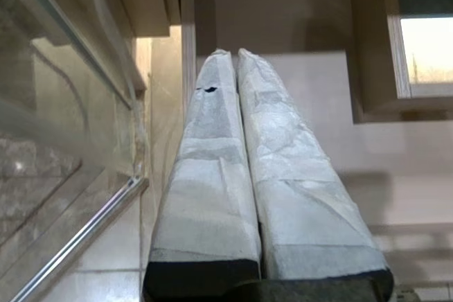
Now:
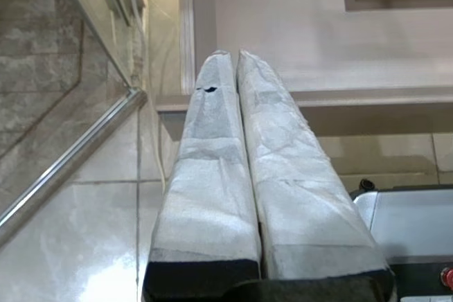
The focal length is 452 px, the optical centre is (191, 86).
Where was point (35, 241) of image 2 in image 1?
out of view
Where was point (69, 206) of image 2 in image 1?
[70, 296]
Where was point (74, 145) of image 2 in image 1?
[75, 235]
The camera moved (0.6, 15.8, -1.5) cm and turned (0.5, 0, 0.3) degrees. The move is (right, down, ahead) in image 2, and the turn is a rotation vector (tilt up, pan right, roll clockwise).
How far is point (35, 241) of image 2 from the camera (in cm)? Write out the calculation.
In image 1: out of view, so can't triangulate
Estimated depth: about 75.6 cm
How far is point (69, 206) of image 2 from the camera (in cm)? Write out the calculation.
In image 1: (70, 296)
Lens distortion: small
With the camera's turn undone = (70, 296) rotated by (-0.5, 0, -0.3) degrees = (71, 301)
Disparity in y = 301 - 206 = 95 px
Pixels from centre = 301 - 86 = 215 px
Depth = (focal length * move down - pixels from centre * move ahead) / disparity = (452 * 15.8 - 215 * (-1.5)) / 95 = (7141.6 - (-322.5)) / 95 = 7464.1 / 95 = 78.6 cm
